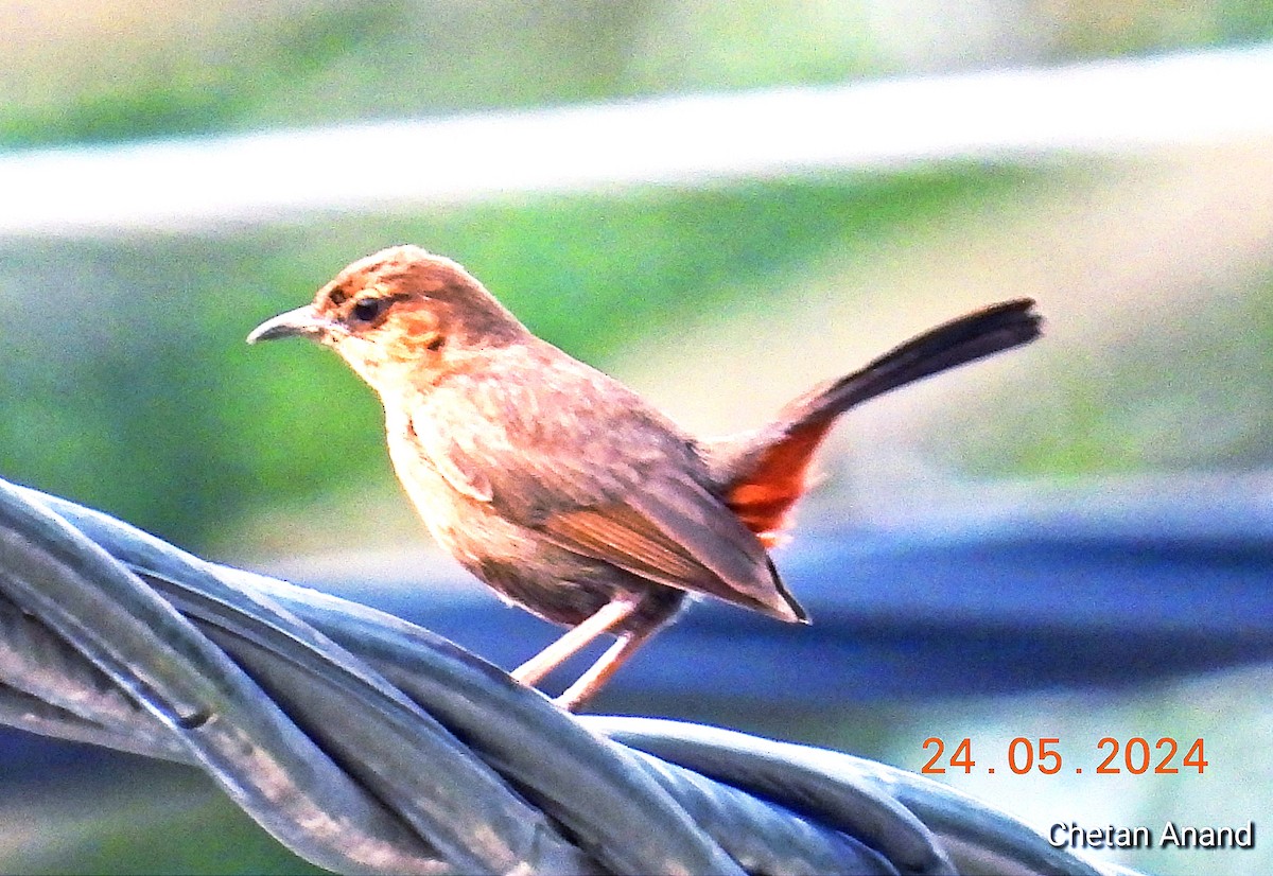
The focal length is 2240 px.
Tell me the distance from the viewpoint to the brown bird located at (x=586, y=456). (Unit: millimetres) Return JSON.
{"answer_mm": 425}
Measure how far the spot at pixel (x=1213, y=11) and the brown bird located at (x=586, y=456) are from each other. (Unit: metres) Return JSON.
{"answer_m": 0.234}
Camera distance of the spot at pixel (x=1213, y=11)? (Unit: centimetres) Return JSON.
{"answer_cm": 56.1}
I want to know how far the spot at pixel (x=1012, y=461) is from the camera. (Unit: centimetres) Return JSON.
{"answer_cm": 56.5}
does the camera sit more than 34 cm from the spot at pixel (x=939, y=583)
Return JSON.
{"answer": true}
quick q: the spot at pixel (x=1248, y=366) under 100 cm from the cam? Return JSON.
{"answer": true}
